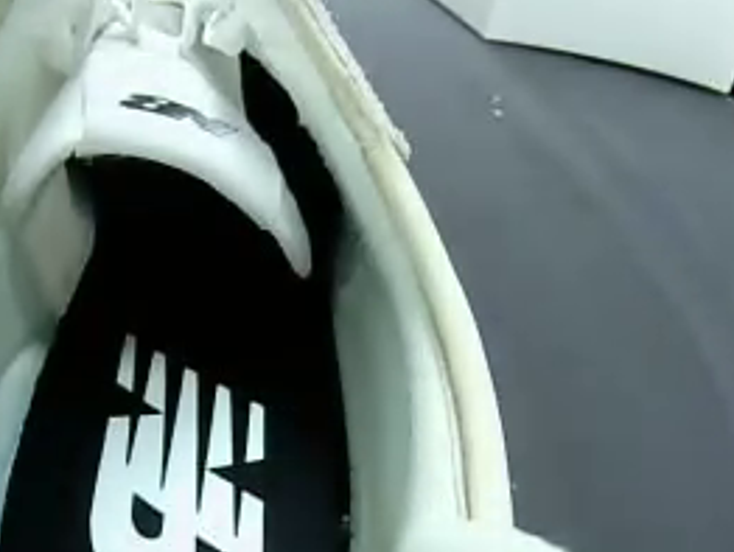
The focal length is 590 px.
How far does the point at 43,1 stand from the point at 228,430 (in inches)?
3.34

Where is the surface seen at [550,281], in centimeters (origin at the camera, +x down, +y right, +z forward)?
(0.0, 6.9, 21.4)

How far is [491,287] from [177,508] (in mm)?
142

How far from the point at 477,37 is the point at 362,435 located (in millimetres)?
375

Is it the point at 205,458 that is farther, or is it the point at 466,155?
the point at 466,155

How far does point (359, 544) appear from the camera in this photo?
0.295 feet

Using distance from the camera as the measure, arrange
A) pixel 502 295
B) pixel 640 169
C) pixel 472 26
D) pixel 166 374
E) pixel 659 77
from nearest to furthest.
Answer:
pixel 166 374 < pixel 502 295 < pixel 640 169 < pixel 472 26 < pixel 659 77

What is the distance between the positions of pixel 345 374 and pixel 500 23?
364mm

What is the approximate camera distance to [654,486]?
6.30 inches

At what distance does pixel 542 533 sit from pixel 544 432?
3.1cm

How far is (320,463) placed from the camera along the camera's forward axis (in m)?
0.10

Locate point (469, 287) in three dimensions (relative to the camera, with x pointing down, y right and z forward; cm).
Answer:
(0.3, 3.5, 20.1)

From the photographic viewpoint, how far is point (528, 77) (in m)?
0.36

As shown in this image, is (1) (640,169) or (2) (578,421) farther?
(1) (640,169)

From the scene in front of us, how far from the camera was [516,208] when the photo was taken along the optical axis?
24.4cm

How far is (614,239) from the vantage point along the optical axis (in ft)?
0.81

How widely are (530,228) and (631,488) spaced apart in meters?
0.11

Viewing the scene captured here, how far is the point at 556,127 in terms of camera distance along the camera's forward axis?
0.32 m

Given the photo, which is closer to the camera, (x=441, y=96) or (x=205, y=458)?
(x=205, y=458)

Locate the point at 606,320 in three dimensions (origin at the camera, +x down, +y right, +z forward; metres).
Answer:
(0.013, 0.089, 0.207)

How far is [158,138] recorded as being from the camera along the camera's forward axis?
0.09 meters

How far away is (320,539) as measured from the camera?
91mm

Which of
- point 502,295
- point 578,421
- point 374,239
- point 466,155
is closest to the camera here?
point 374,239
